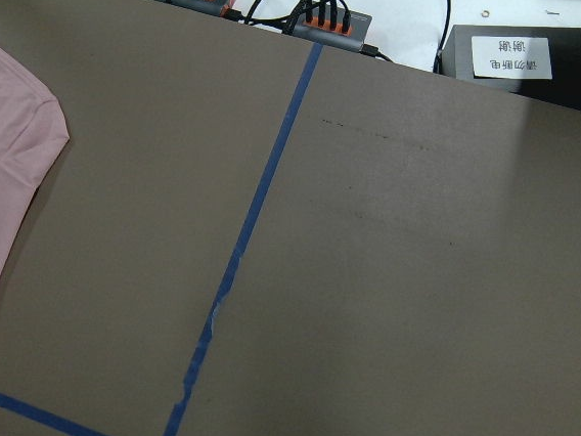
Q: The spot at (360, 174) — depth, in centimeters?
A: 43.3 cm
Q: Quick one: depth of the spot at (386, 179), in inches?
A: 16.9 in
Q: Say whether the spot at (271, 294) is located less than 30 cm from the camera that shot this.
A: no
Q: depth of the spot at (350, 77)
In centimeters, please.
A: 45.8 cm
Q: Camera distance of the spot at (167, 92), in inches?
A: 18.4 in
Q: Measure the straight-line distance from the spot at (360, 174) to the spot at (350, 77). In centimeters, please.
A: 10.1 cm
